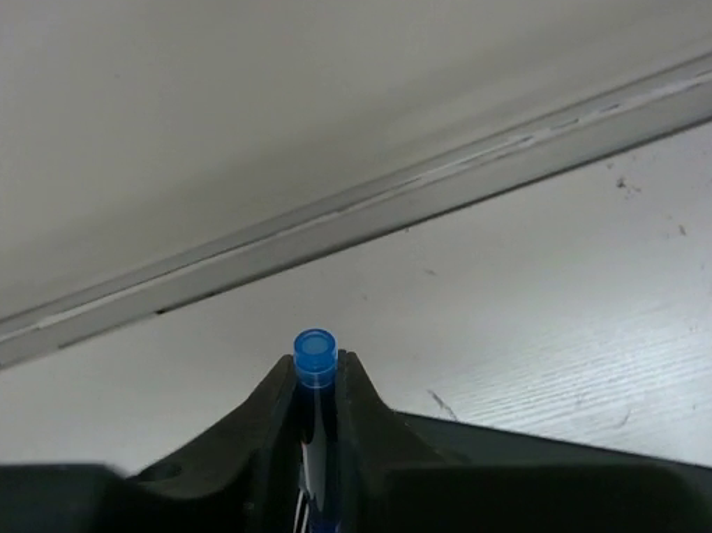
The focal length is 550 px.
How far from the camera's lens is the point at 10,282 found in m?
0.393

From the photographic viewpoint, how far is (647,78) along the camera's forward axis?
1.265 feet

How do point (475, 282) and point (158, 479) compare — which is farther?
point (475, 282)

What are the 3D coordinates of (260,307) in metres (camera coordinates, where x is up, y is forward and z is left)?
(-0.029, 0.378, 0.066)

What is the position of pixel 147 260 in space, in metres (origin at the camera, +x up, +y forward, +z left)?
(0.005, 0.419, 0.160)

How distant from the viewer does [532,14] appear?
300 mm

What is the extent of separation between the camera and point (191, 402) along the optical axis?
36.2cm

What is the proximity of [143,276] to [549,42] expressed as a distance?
320mm

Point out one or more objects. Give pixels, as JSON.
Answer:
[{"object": "blue-capped pen", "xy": [314, 352]}]

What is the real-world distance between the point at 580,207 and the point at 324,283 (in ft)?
0.562

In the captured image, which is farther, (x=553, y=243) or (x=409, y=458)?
(x=553, y=243)

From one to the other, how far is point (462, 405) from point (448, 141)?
0.604 ft

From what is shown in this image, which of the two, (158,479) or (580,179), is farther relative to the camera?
(580,179)

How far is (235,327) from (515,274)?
18.8cm

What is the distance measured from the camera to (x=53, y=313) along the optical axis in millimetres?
428

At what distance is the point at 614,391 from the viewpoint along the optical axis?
30.7 cm

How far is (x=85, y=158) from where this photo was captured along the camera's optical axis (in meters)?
0.300

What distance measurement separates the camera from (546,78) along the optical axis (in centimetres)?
35.6
